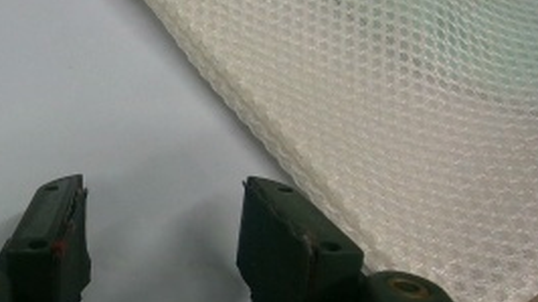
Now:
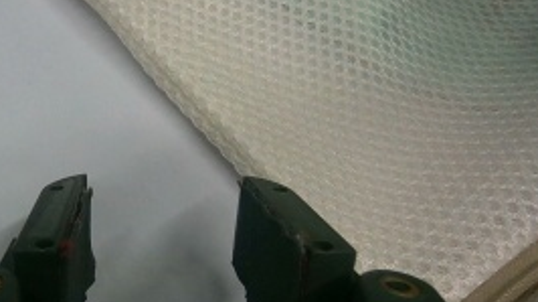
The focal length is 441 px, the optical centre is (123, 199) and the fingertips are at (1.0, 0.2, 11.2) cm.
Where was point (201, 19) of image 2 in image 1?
[249, 9]
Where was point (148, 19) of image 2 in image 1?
[196, 7]
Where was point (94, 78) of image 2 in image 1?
[135, 65]
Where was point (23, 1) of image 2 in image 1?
out of view
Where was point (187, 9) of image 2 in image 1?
out of view
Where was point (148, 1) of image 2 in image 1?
out of view
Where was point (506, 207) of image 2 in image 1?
out of view
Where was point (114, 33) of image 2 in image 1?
[159, 21]
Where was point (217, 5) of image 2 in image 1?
out of view
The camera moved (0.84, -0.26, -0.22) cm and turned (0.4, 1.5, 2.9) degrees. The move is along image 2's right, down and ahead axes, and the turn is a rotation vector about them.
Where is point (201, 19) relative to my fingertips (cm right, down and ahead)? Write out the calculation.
Same point in image 1: (249, 9)
Lens distortion: small
Without the rotation = (249, 9) rotated by (-0.4, -1.5, -2.9) degrees = (227, 8)
Parallax in x = 227 - 201 = 26 px
Pixels from centre = 227 - 123 = 104 px
Depth = (focal length · move right - pixels from centre · move ahead) / parallax = (441 · 0.84 - 104 · (-0.22)) / 26 = (370.44 - (-22.88)) / 26 = 393.32 / 26 = 15.1 cm
Right of the camera = (x - centre x) · depth / focal length = (201 - 123) · 15.1 / 441 = 2.7 cm
Down from the camera = (y - centre y) · depth / focal length = (19 - 199) · 15.1 / 441 = -6.2 cm
From the fingertips = (right, down, depth) - fingertips = (2.7, -6.2, 15.1) - (1.0, 0.2, 11.2) = (1.7, -6.4, 3.9) cm
Would the fingertips close on that exact spot? no
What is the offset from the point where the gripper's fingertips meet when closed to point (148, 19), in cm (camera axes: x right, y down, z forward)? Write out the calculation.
Same point in image 1: (196, 7)
Lens distortion: small
Without the rotation = (196, 7) rotated by (-0.4, -1.5, -2.9) degrees = (174, 8)
Parallax in x = 174 - 148 = 26 px
Pixels from centre = 174 - 123 = 51 px
Depth = (focal length · move right - pixels from centre · move ahead) / parallax = (441 · 0.84 - 51 · (-0.22)) / 26 = (370.44 - (-11.22)) / 26 = 381.66 / 26 = 14.7 cm
Right of the camera = (x - centre x) · depth / focal length = (148 - 123) · 14.7 / 441 = 0.8 cm
Down from the camera = (y - centre y) · depth / focal length = (19 - 199) · 14.7 / 441 = -6.0 cm
From the fingertips = (right, down, depth) - fingertips = (0.8, -6.0, 14.7) - (1.0, 0.2, 11.2) = (-0.2, -6.2, 3.5) cm
Would the fingertips close on that exact spot? no
